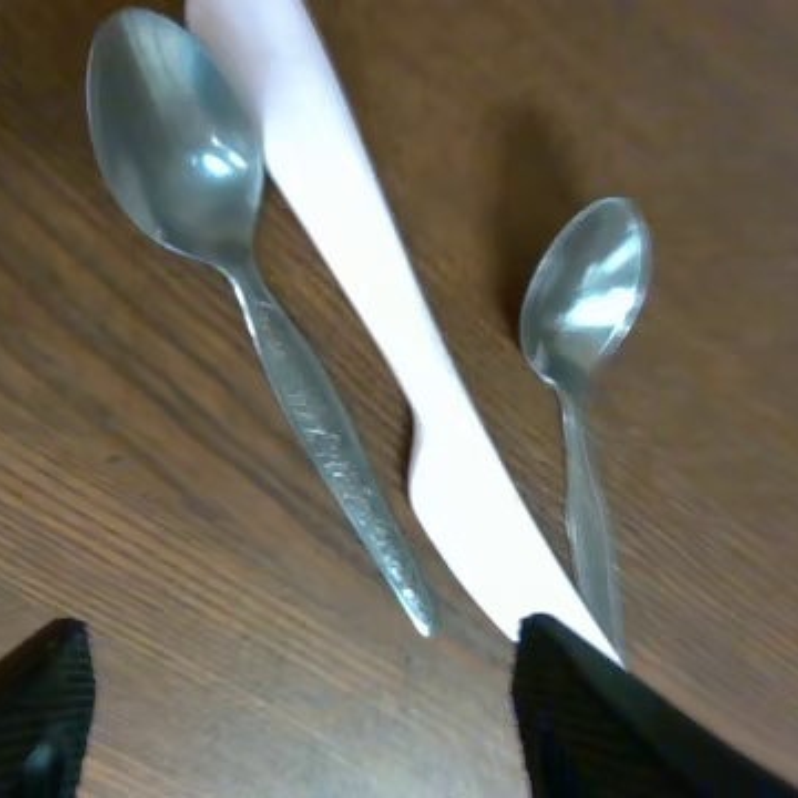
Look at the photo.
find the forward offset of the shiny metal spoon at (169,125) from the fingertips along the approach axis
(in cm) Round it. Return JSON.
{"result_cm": 5}
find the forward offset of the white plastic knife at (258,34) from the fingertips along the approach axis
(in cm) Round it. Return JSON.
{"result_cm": 8}
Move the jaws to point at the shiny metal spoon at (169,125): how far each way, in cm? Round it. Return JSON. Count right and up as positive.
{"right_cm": -2, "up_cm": 6}
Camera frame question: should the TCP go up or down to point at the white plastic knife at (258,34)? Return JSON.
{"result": "up"}
